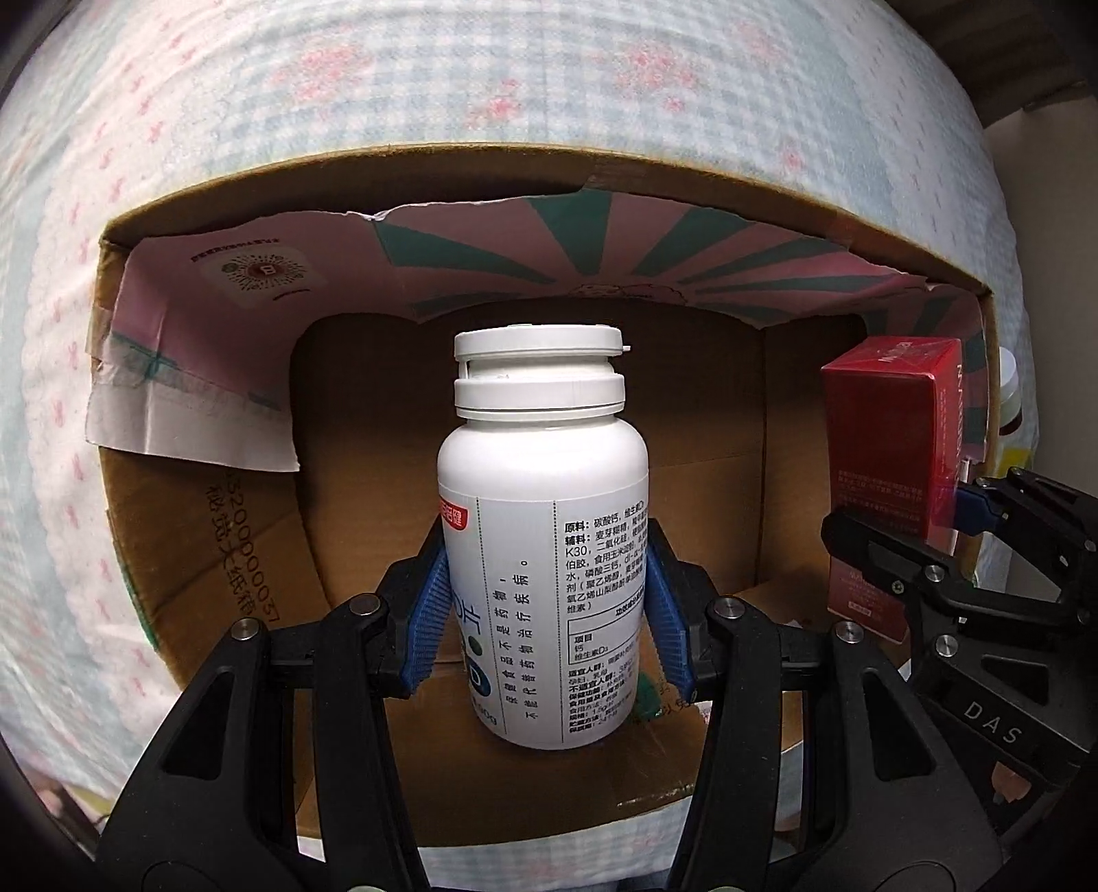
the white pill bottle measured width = 0.043 metres
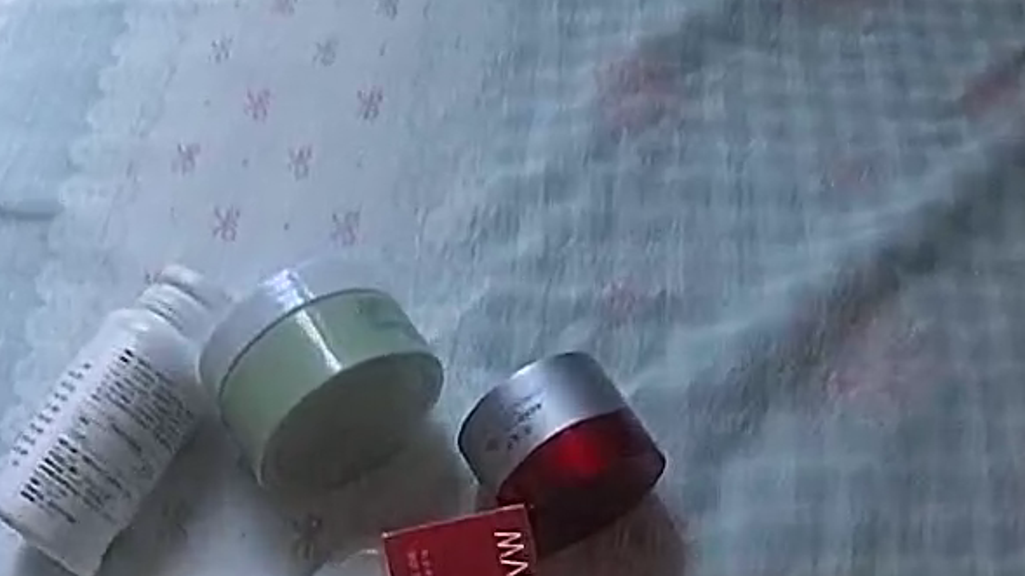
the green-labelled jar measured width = 0.062 metres
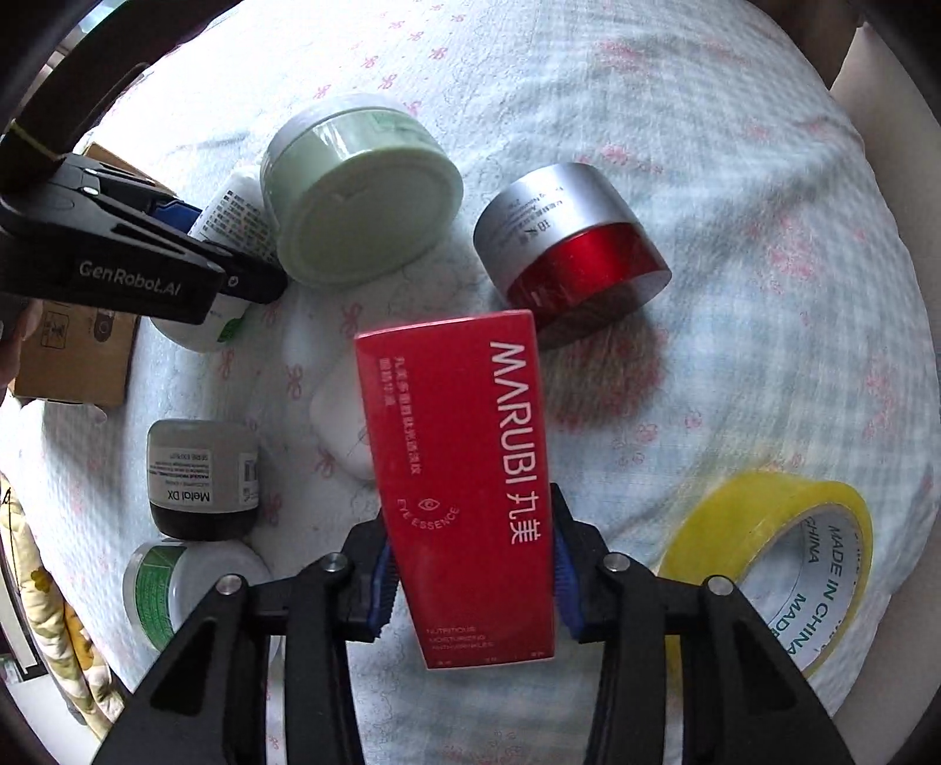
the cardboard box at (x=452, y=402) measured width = 0.039 metres
